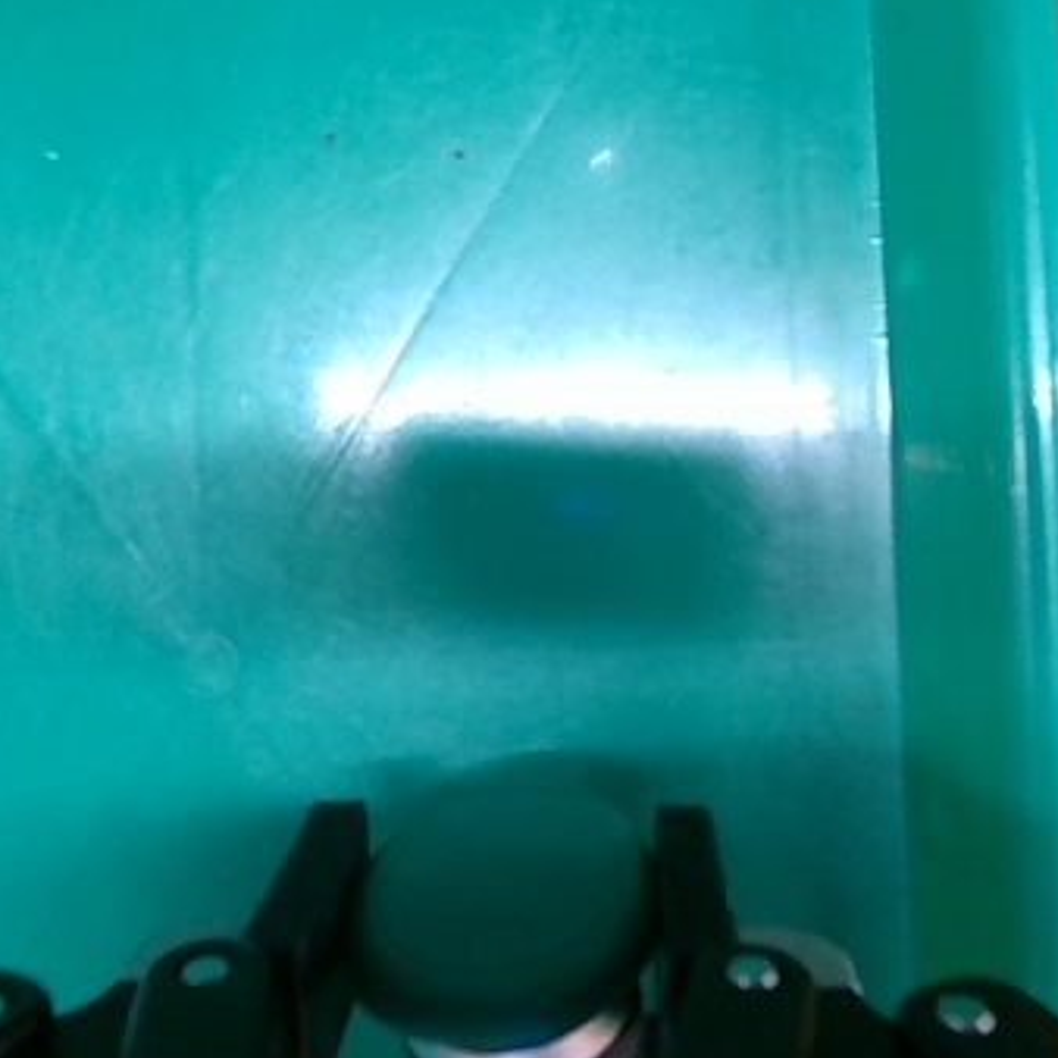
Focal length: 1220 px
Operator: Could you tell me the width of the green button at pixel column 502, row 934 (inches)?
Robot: Approx. 1.3 inches.
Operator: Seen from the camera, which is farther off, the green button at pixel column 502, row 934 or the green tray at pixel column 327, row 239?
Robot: The green tray.
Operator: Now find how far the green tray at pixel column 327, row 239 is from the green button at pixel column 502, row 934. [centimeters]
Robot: Approx. 10.6 centimeters.
